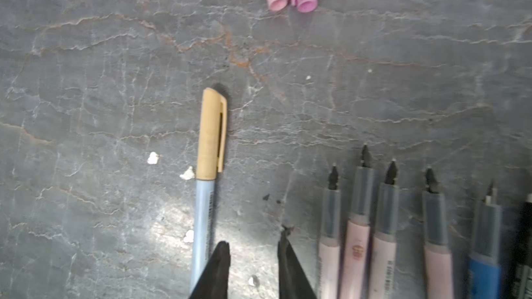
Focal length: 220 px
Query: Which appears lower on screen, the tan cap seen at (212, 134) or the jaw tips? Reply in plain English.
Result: The jaw tips are lower in the shot.
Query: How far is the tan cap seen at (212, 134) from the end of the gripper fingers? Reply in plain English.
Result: From the end effector fingertips to the tan cap seen at (212, 134) it is 7.5 cm.
